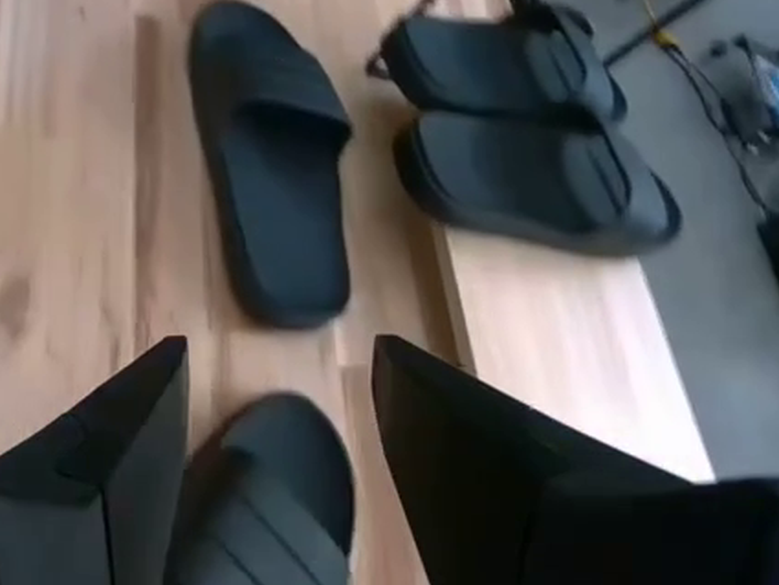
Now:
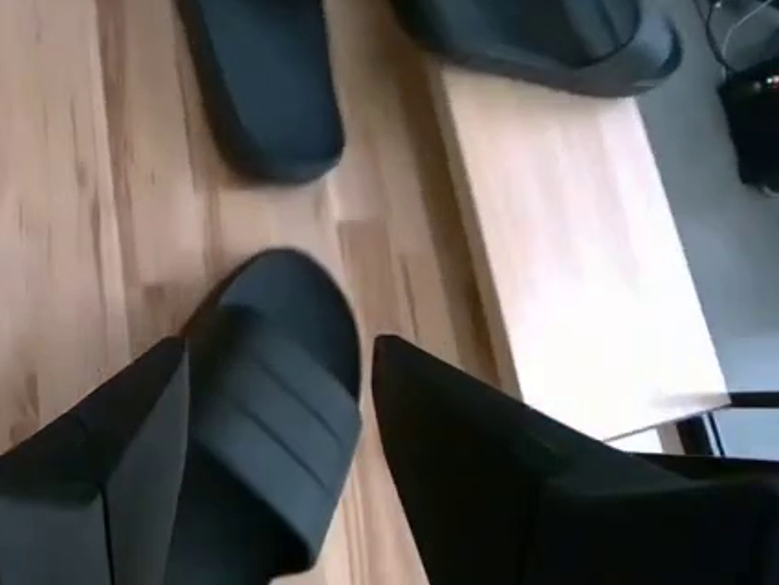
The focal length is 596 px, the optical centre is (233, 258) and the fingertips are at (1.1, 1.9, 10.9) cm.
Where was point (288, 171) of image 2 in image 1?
[297, 317]
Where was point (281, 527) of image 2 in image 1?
out of view
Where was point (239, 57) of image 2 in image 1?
[258, 215]
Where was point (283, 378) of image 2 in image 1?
[269, 521]
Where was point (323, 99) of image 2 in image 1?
[333, 254]
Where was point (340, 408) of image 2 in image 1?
[324, 557]
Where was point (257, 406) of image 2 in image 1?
[239, 546]
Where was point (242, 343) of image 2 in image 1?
[237, 484]
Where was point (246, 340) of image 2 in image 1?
[241, 480]
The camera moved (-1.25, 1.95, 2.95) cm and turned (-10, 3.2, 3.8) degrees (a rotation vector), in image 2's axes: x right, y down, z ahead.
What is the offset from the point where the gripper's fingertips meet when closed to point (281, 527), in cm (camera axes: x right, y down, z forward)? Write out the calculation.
In image 1: out of view, so can't triangulate
Depth: about 22.7 cm
Right of the camera = (x - centre x) * depth / focal length = (281 - 233) * 22.7 / 596 = 1.8 cm
Down from the camera = (y - centre y) * depth / focal length = (527 - 258) * 22.7 / 596 = 10.2 cm
Offset = (right, down, depth) - fingertips = (1.8, 10.2, 22.7) - (1.1, 1.9, 10.9) = (0.7, 8.3, 11.8) cm
Is that point where the fingertips would close? no
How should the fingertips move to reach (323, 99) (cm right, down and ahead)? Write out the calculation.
In image 1: (333, 254)
Lens distortion: small
With the camera's turn undone = (333, 254) rotated by (10, -3.2, -3.8) degrees = (296, 144)
Parallax in y = 144 - 99 = 45 px
Pixels from centre = 144 - 258 = -114 px
Depth = (focal length * move down - pixels from centre * move ahead) / parallax = (596 * 1.95 - (-114) * 2.95) / 45 = (1162.2 - (-336.3)) / 45 = 1498.5 / 45 = 33.3 cm
Right of the camera = (x - centre x) * depth / focal length = (323 - 233) * 33.3 / 596 = 5.0 cm
Down from the camera = (y - centre y) * depth / focal length = (99 - 258) * 33.3 / 596 = -8.9 cm
Offset = (right, down, depth) - fingertips = (5.0, -8.9, 33.3) - (1.1, 1.9, 10.9) = (3.9, -10.8, 22.4) cm
Is that point where the fingertips would close? no
